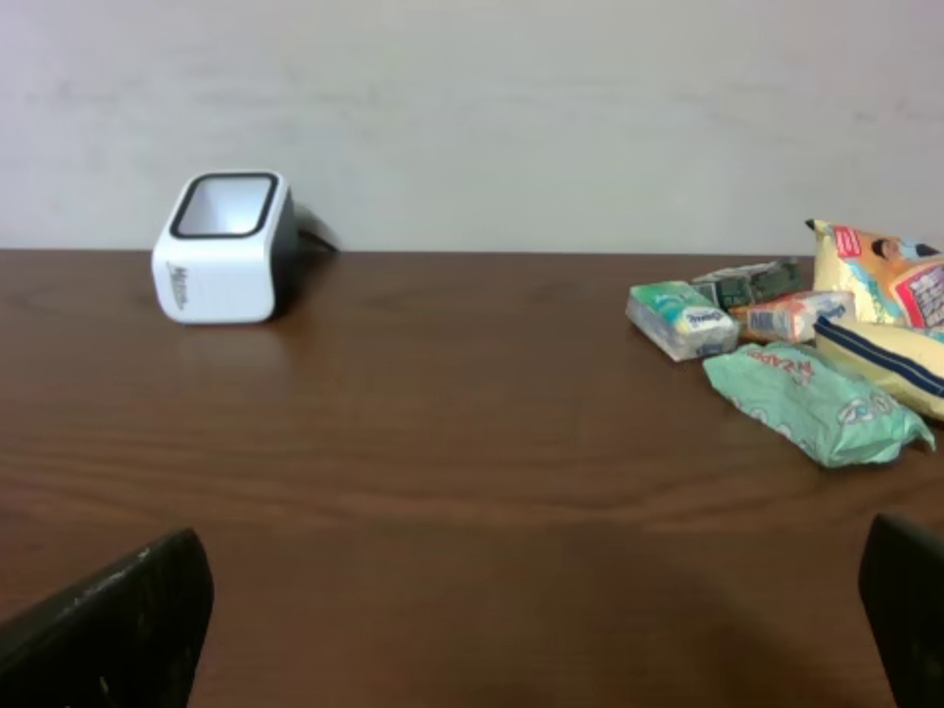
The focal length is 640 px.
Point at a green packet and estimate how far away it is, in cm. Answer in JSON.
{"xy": [791, 390], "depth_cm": 36.8}
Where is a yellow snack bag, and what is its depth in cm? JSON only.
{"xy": [939, 366], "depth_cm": 35.3}
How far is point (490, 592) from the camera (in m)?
0.290
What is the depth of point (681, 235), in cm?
60.6
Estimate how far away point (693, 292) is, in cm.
47.5
